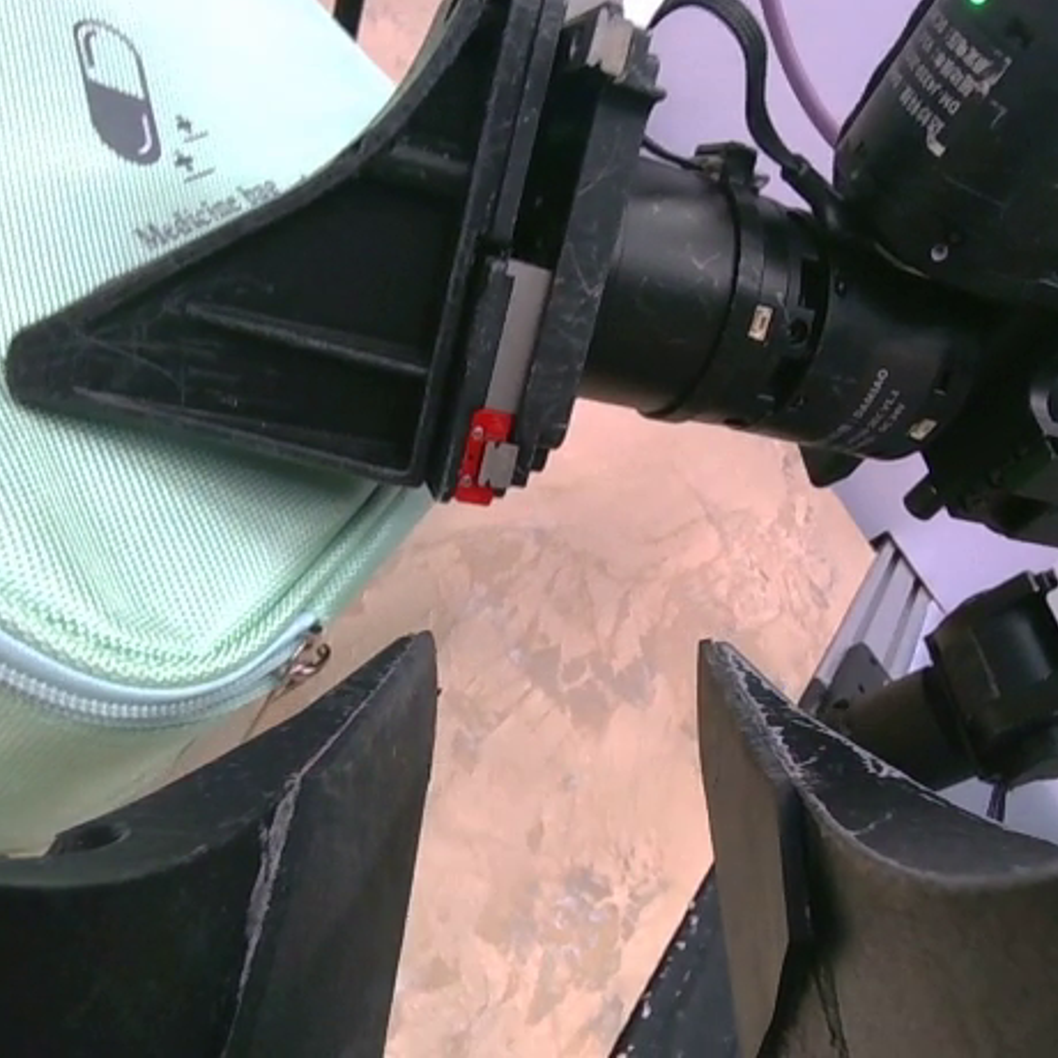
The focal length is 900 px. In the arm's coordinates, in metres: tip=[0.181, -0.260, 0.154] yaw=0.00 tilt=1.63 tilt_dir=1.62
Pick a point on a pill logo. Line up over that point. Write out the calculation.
Pill logo: at (116, 81)
Where the gripper would land: (373, 789)
Error right in the image ≈ -0.113 m
Error up in the image ≈ 0.139 m
Image right, in the arm's axes = (cos(yaw), sin(yaw)) = (cos(0.00), sin(0.00)) = (1.000, 0.000)
Image up, in the arm's axes = (-sin(yaw), cos(yaw)) = (0.000, 1.000)
Move = error right × image right + error up × image up = -0.113 × (1.000, 0.000) + 0.139 × (0.000, 1.000) = (-0.113, 0.139) m
Goal = tip + move = (0.181, -0.260) + (-0.113, 0.139) = (0.068, -0.121) m
Length of the move = √((-0.113)² + 0.139²) = 0.179 m
Lined up before the move (within 0.02 m)? 0.179 ≥ 0.02, so no
